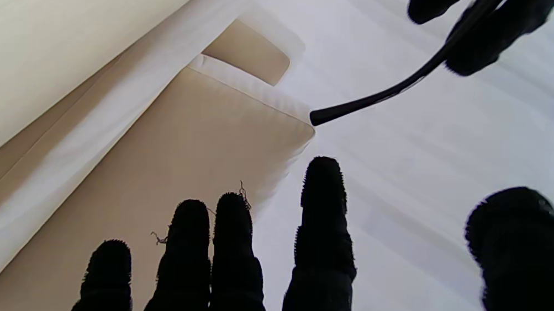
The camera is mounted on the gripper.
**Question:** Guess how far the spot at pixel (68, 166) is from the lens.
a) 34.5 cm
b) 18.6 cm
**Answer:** a

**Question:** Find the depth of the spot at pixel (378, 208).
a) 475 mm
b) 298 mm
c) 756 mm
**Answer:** a

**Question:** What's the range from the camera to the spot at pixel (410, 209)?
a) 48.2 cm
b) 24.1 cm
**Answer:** a

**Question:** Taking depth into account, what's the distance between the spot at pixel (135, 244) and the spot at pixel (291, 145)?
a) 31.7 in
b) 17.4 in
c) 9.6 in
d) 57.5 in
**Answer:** c

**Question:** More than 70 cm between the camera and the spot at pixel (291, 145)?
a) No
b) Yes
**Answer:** a

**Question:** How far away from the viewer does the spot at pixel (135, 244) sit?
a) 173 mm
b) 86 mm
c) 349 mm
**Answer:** c

